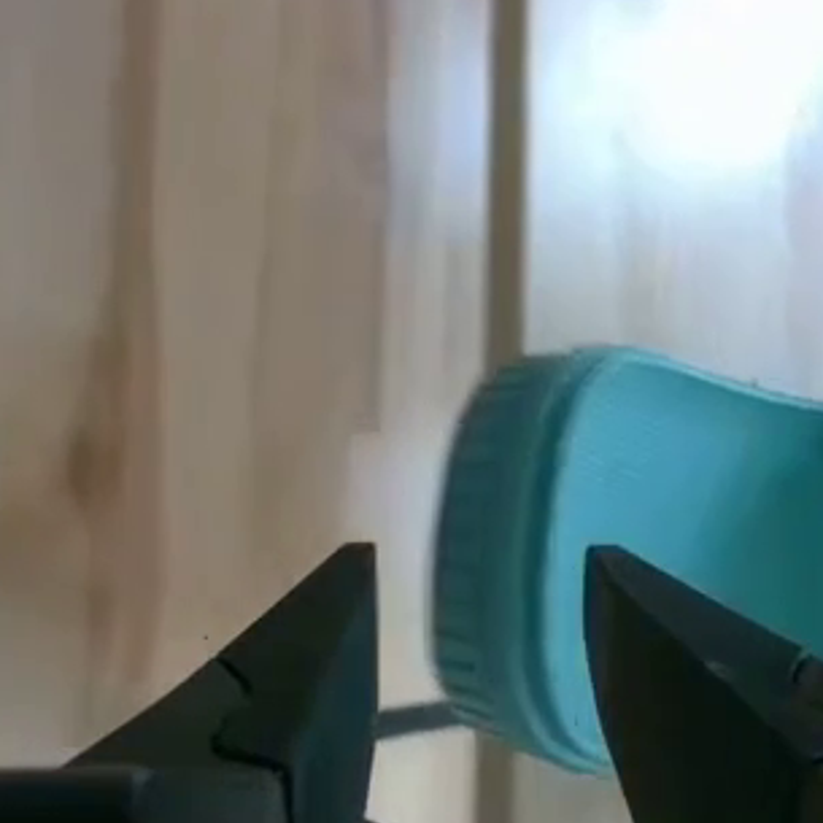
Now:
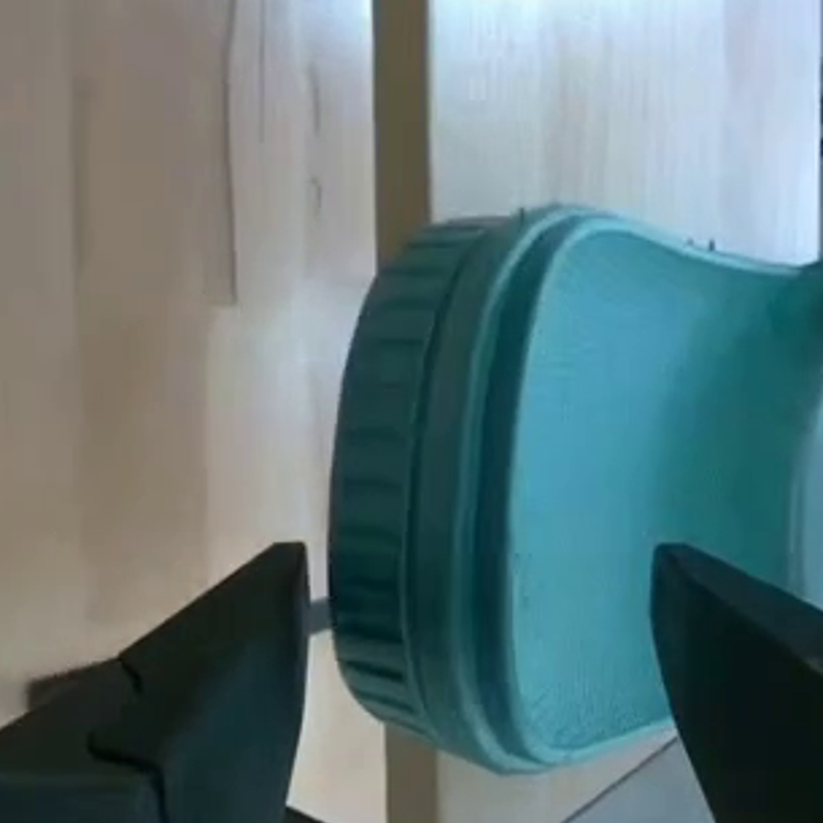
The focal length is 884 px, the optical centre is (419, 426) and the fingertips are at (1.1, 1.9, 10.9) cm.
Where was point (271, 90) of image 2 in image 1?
[416, 259]
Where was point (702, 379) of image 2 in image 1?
[752, 495]
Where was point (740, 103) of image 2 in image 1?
[804, 271]
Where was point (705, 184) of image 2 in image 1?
[771, 337]
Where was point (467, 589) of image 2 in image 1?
[520, 628]
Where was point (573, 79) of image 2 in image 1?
[645, 247]
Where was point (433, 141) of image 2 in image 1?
[525, 293]
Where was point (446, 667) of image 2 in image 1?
[509, 687]
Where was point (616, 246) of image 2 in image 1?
[651, 376]
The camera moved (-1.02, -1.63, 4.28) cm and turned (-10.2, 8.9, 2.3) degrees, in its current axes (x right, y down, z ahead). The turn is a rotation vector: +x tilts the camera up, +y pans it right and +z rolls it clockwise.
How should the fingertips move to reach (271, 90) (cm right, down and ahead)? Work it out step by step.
In image 1: (416, 259)
Lens distortion: small
With the camera's turn undone = (416, 259) rotated by (10.2, -8.9, -2.3) degrees = (263, 88)
Parallax in x = 263 - 271 = -8 px, too small to triangulate
Depth by eye ≈ 30.2 cm
Right of the camera = (x - centre x) × depth / focal length = (271 - 419) × 30.2 / 884 = -5.1 cm
Down from the camera = (y - centre y) × depth / focal length = (90 - 426) × 30.2 / 884 = -11.5 cm
From the fingertips = (right, down, depth) - fingertips = (-5.1, -11.5, 30.2) - (1.1, 1.9, 10.9) = (-6.2, -13.4, 19.3) cm
Would the fingertips close on that exact spot? no
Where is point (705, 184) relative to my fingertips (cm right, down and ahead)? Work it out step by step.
In image 1: (771, 337)
Lens distortion: small
With the camera's turn undone = (771, 337) rotated by (10.2, -8.9, -2.3) degrees = (622, 170)
Parallax in x = 622 - 705 = -83 px
Pixels from centre = 622 - 419 = 203 px
Depth = (focal length × move right - pixels from centre × move ahead) / parallax = (884 × (-1.02) - 203 × 4.28) / (-83) = (-901.68 - 868.84) / (-83) = -1770.52 / (-83) = 21.3 cm
Right of the camera = (x - centre x) × depth / focal length = (705 - 419) × 21.3 / 884 = 6.9 cm
Down from the camera = (y - centre y) × depth / focal length = (184 - 426) × 21.3 / 884 = -5.8 cm
From the fingertips = (right, down, depth) - fingertips = (6.9, -5.8, 21.3) - (1.1, 1.9, 10.9) = (5.8, -7.7, 10.4) cm
Would the fingertips close on that exact spot? no
